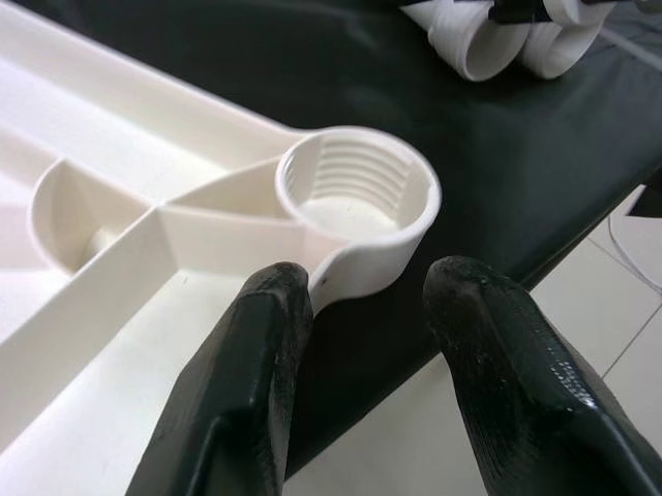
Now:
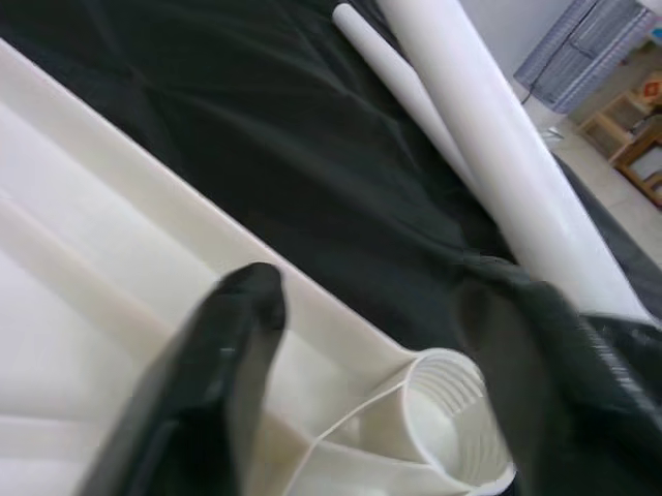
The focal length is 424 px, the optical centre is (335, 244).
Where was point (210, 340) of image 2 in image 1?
on the gripper
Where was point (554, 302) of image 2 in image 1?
on the gripper
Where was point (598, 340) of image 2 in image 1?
on the gripper
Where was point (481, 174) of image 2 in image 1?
out of view
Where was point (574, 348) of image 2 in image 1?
on the gripper
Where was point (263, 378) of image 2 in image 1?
on the gripper
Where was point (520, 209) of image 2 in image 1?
out of view
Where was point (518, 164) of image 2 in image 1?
out of view
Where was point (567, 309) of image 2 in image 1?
on the gripper
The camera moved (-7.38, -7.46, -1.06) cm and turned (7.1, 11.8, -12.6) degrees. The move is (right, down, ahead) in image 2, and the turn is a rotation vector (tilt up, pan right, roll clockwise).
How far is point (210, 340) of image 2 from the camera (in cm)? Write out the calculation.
Match in image 1: it moves with the camera, so can't triangulate
Depth ≈ 6.6 cm
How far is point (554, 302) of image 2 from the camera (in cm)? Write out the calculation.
Match in image 1: it moves with the camera, so can't triangulate
Depth ≈ 7.2 cm
